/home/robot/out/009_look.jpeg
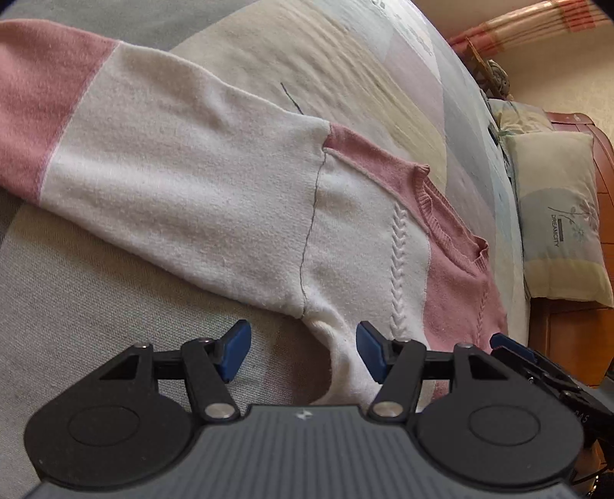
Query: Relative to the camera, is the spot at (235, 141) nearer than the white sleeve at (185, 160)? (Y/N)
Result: N
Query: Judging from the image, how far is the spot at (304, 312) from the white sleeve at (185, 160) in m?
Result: 0.112 m
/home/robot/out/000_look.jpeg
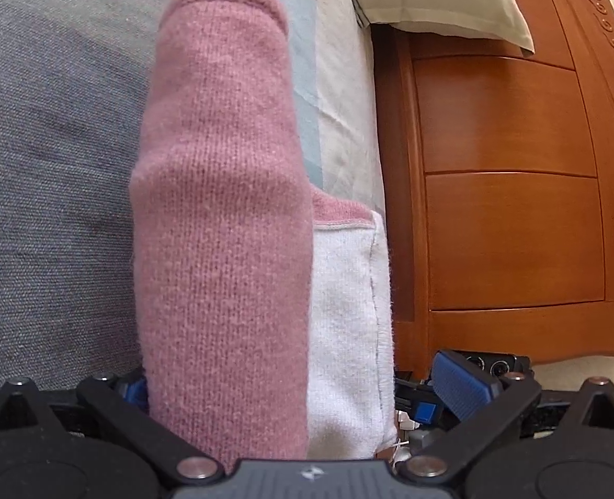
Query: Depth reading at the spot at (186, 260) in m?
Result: 0.104 m
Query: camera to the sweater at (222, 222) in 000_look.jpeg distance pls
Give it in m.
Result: 0.106 m
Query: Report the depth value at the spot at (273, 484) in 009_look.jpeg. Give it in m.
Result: 0.038 m
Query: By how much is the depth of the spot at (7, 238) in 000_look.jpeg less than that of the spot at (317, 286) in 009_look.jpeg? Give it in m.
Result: 0.081 m
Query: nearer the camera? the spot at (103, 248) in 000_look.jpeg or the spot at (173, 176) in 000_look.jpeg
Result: the spot at (173, 176) in 000_look.jpeg
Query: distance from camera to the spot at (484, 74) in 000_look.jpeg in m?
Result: 0.718 m
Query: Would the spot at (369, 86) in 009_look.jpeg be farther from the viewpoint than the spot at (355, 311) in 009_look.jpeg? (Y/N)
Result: Y
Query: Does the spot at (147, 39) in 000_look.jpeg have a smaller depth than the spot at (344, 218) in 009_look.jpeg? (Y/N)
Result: Y
